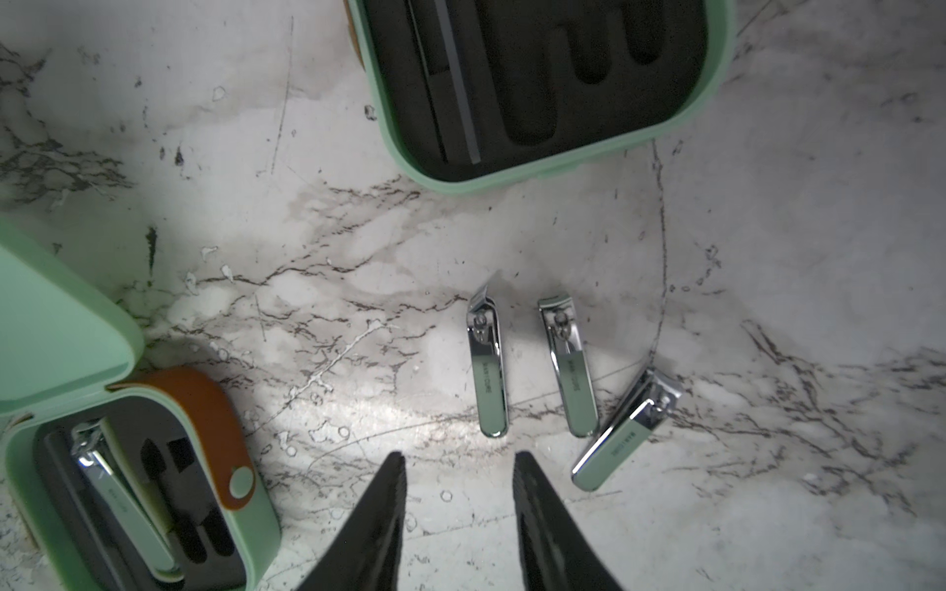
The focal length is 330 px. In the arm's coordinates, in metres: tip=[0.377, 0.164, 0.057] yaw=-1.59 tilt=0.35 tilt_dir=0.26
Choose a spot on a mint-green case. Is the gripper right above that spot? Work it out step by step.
Mint-green case: at (70, 339)
Going straight down, the gripper lands at: (473, 406)
Gap right in the image ≈ -0.156 m
Gap up in the image ≈ 0.025 m
Image right, in the arm's axes = (cos(yaw), sin(yaw)) = (cos(-1.59), sin(-1.59)) = (-0.019, -1.000)
Image up, in the arm's axes = (-sin(yaw), cos(yaw)) = (1.000, -0.019)
Move = gap right × image right + gap up × image up = -0.156 × (-0.019, -1.000) + 0.025 × (1.000, -0.019) = (0.028, 0.156) m
New position = tip + move = (0.377, 0.164) + (0.028, 0.156) = (0.405, 0.320) m
Distance to move = √(0.028² + 0.156²) = 0.158 m
Lined up (within 0.02 m)? 0.158 ≥ 0.02, so no
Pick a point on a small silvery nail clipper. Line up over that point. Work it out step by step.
Small silvery nail clipper: at (652, 399)
Going straight down, the gripper lands at: (473, 406)
Gap right in the image ≈ 0.066 m
Gap up in the image ≈ 0.009 m
Image right, in the arm's axes = (cos(yaw), sin(yaw)) = (cos(-1.59), sin(-1.59)) = (-0.019, -1.000)
Image up, in the arm's axes = (-sin(yaw), cos(yaw)) = (1.000, -0.019)
Move = gap right × image right + gap up × image up = 0.066 × (-0.019, -1.000) + 0.009 × (1.000, -0.019) = (0.008, -0.066) m
New position = tip + move = (0.377, 0.164) + (0.008, -0.066) = (0.385, 0.098) m
Distance to move = √(0.008² + (-0.066)²) = 0.066 m
Lined up before moving (within 0.02 m)? 0.066 ≥ 0.02, so no
